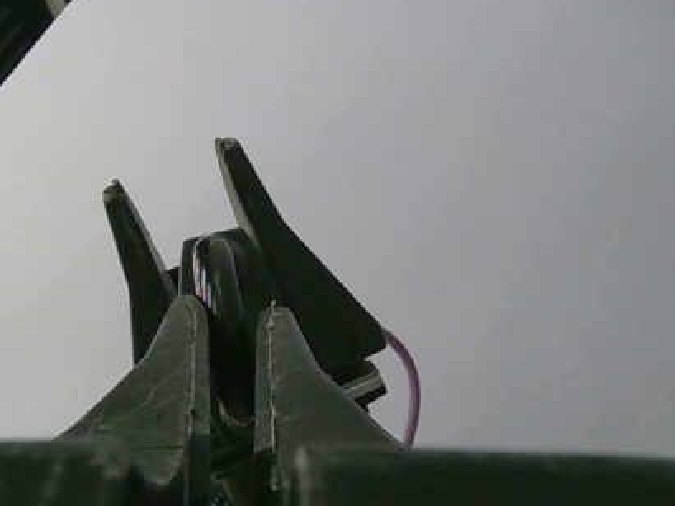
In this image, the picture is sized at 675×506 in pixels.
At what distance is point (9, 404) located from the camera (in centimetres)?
65.0

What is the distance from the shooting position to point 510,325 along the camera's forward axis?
76.1 cm

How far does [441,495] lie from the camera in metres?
0.034

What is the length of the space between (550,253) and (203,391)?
72.2 cm

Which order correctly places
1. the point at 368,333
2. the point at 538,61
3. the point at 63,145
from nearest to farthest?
1. the point at 368,333
2. the point at 63,145
3. the point at 538,61

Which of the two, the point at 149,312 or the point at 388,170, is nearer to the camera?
the point at 149,312

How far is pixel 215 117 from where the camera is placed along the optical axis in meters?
0.733

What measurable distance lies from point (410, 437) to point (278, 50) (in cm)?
42.4

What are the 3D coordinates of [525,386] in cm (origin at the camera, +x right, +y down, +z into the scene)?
(18.8, 13.6, 75.5)

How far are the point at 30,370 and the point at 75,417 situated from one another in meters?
0.063

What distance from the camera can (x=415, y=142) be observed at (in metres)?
0.769

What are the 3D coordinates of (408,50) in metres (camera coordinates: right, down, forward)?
(0.074, -0.220, 0.784)

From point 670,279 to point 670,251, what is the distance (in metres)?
0.030

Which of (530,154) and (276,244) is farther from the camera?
(530,154)

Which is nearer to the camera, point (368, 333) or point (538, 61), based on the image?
point (368, 333)

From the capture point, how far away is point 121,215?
0.180 meters

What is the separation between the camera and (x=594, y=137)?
0.809m

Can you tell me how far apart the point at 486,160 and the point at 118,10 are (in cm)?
42.3

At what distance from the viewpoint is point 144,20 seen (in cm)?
73.4

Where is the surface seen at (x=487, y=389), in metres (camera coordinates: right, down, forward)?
(0.149, 0.139, 0.747)

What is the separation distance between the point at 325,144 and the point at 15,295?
1.147ft

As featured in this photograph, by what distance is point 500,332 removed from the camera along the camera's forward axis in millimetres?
758

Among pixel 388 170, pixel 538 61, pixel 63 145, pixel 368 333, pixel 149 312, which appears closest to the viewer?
pixel 149 312
